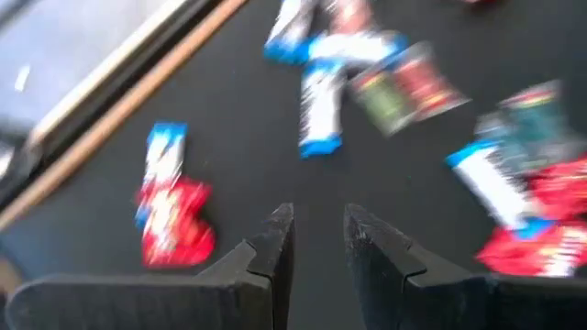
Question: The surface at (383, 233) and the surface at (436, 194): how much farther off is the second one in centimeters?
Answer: 19.8 centimetres

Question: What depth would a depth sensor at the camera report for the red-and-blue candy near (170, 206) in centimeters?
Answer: 26.8 centimetres

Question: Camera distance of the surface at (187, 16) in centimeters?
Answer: 30.7 centimetres

